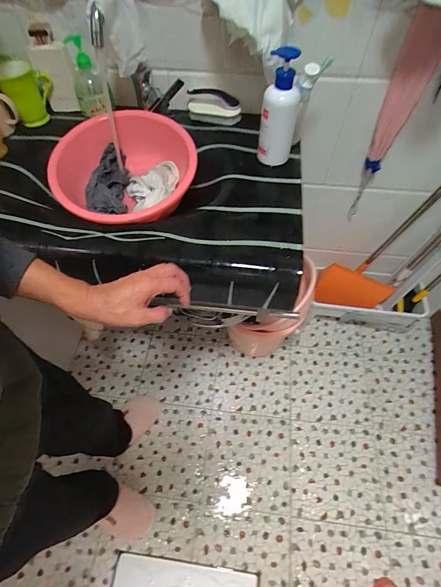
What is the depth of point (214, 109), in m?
0.73
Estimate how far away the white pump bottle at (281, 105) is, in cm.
62.9
